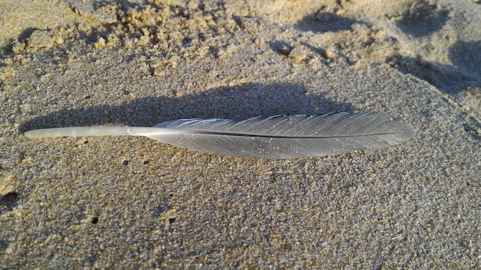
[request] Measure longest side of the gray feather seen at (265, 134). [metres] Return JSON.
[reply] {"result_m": 0.128}
